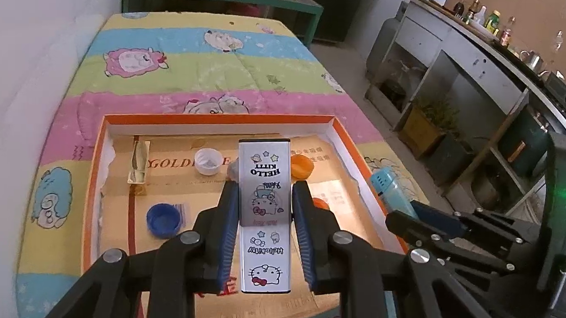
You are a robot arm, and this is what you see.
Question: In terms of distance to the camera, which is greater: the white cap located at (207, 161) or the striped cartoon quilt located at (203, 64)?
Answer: I think the striped cartoon quilt.

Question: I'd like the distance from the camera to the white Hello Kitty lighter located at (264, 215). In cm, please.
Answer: Somewhere near 11.6 centimeters.

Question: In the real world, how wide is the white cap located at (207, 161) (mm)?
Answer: Approximately 31 millimeters.

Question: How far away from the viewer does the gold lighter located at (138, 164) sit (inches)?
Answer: That's 9.7 inches.

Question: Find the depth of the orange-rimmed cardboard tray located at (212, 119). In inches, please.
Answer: Roughly 11.7 inches from the viewpoint.

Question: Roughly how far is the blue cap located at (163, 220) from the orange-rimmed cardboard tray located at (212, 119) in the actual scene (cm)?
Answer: 13.5 centimeters

